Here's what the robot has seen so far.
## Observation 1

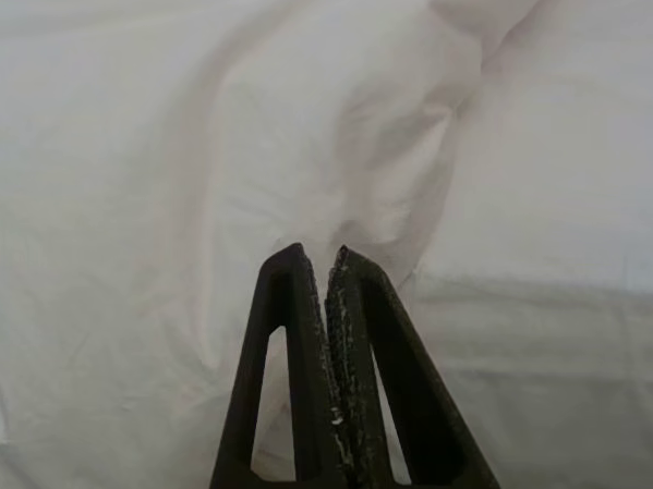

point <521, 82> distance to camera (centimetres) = 47.8
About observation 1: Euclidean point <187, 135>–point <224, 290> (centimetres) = 8.0
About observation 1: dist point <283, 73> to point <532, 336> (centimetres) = 19.9
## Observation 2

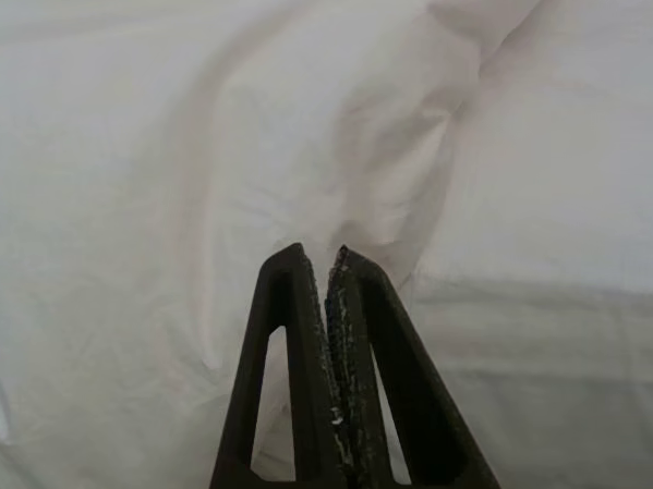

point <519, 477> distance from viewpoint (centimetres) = 46.1
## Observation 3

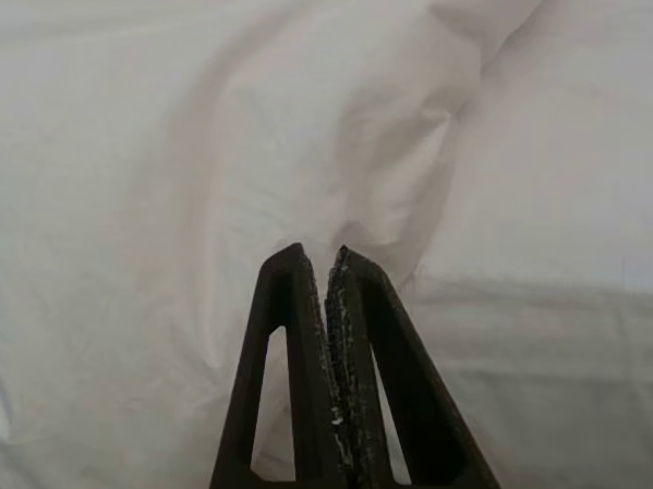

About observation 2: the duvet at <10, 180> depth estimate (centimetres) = 33.4
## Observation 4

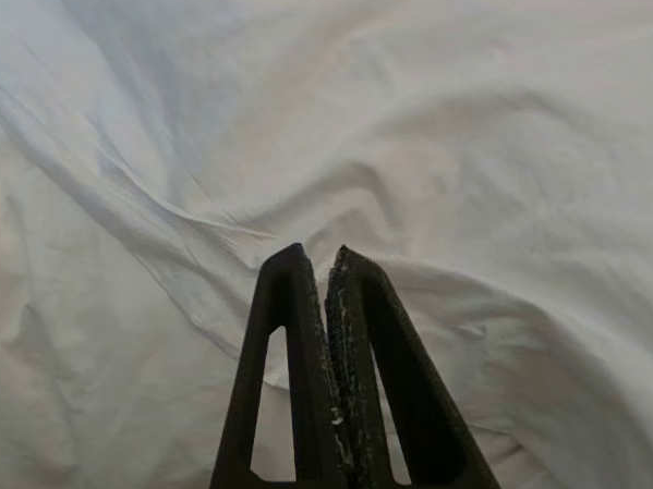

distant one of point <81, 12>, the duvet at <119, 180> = point <81, 12>
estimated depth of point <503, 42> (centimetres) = 38.8
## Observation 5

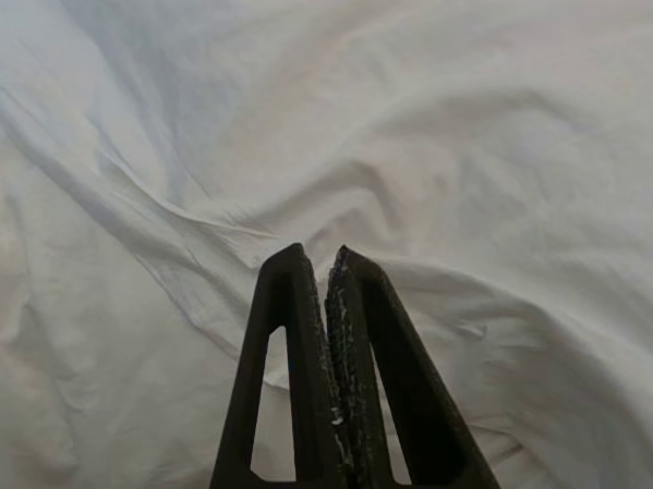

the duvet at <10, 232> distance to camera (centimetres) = 40.4
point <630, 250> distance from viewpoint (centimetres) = 33.8
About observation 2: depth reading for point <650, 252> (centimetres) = 40.5
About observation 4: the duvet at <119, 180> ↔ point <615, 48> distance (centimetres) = 27.5
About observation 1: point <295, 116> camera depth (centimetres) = 35.1
